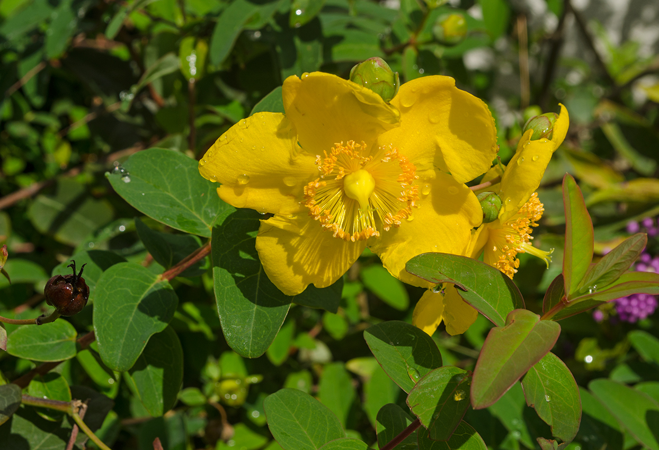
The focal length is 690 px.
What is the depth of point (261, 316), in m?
0.146
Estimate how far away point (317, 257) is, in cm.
14.8
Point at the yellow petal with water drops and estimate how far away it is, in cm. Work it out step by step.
Pixel: (259, 165)
Edge pixels: (208, 150), (312, 178)
Apparent size = sqrt((312 - 208)^2 + (178 - 150)^2) = 108 px
Physical size: about 2.2 cm
Distance from the camera = focal length * physical size / apparent size = 690 * 2.2 / 108 = 14.1 cm
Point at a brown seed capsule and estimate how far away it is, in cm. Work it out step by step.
Pixel: (67, 291)
Edge pixels: (59, 312), (82, 264)
Apparent size = sqrt((82 - 59)^2 + (312 - 264)^2) = 53 px
Physical size: about 1.0 cm
Distance from the camera = focal length * physical size / apparent size = 690 * 1.0 / 53 = 13.0 cm
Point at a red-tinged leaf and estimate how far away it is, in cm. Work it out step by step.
Pixel: (576, 236)
Edge pixels: (570, 175), (576, 290)
Apparent size = sqrt((576 - 570)^2 + (290 - 175)^2) = 115 px
Physical size: about 2.2 cm
Distance from the camera = focal length * physical size / apparent size = 690 * 2.2 / 115 = 13.2 cm
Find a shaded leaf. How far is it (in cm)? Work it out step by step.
Pixel: (471, 283)
Edge pixels: (415, 257), (523, 307)
Apparent size = sqrt((523 - 415)^2 + (307 - 257)^2) = 119 px
Physical size: about 2.3 cm
Distance from the camera = focal length * physical size / apparent size = 690 * 2.3 / 119 = 13.3 cm
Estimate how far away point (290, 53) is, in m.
0.191
